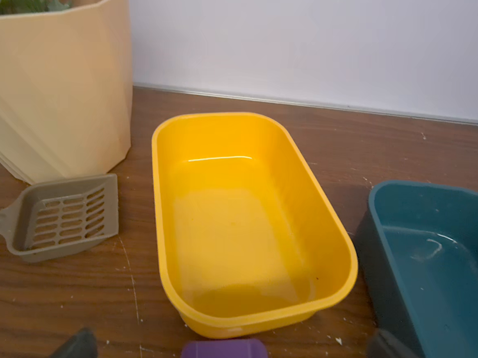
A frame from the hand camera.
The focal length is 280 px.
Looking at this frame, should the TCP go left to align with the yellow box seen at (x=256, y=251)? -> no
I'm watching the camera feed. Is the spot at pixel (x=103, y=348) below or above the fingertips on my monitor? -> below
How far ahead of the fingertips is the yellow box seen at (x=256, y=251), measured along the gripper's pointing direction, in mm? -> 163
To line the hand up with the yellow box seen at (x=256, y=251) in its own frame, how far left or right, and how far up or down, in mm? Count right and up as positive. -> (32, -121)
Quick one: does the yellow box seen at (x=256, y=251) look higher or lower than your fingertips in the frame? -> higher
